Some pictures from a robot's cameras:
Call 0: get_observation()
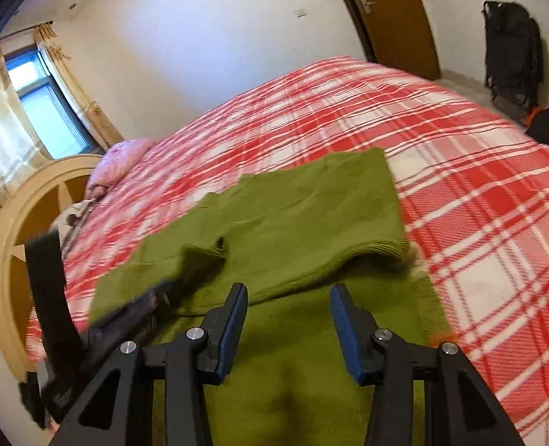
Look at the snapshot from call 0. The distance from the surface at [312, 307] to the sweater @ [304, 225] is 8.7 centimetres.
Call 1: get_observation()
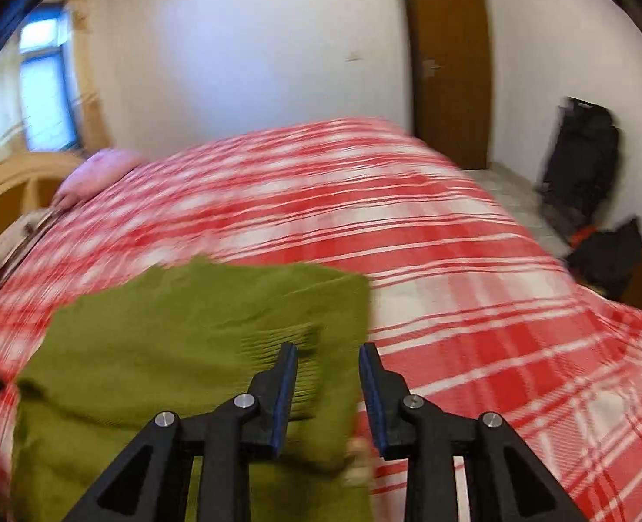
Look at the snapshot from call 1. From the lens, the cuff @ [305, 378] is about 16.0 centimetres away.
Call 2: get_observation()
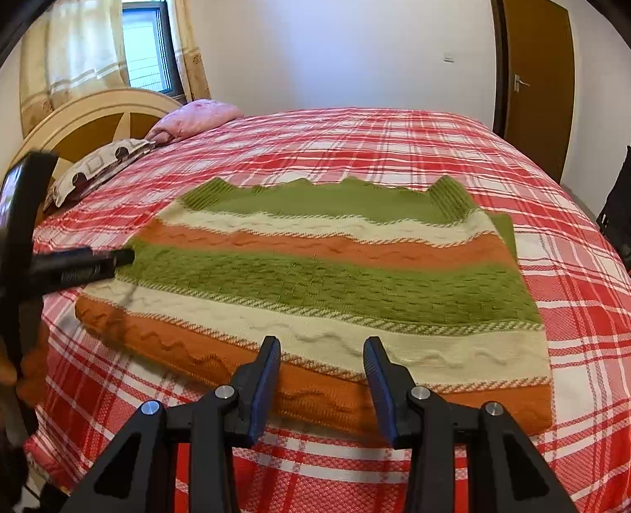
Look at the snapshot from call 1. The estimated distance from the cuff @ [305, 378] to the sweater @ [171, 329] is 14.1 centimetres.
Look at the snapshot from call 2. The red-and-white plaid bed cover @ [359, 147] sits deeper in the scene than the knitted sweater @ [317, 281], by 31.8 centimetres.
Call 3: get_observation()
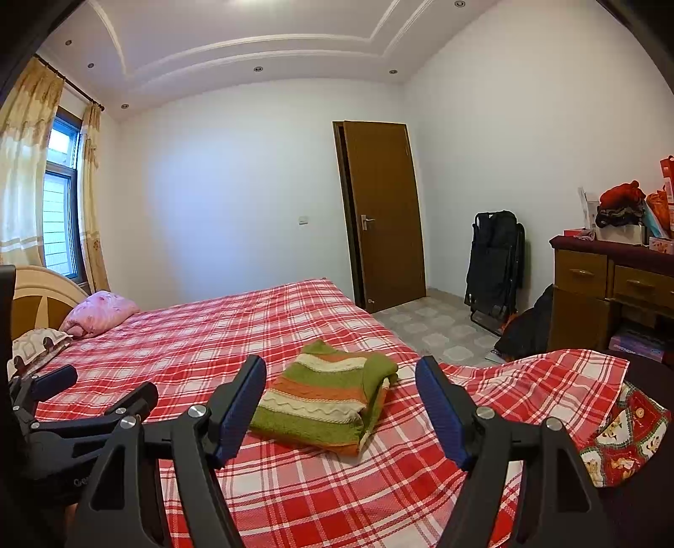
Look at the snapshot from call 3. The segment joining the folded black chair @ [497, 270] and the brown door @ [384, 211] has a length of 134.9 centimetres.
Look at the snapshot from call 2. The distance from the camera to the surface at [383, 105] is 187.4 centimetres.
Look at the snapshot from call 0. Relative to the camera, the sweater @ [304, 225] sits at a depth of 22.4 centimetres.
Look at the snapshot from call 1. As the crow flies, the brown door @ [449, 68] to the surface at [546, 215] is 139.0 centimetres.
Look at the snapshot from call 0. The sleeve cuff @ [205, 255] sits 24.0 centimetres from the camera.
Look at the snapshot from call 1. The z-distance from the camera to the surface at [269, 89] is 179.2 centimetres.
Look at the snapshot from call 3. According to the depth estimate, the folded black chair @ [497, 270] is 166.3 centimetres from the camera.
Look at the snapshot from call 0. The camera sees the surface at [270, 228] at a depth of 24.6 centimetres.
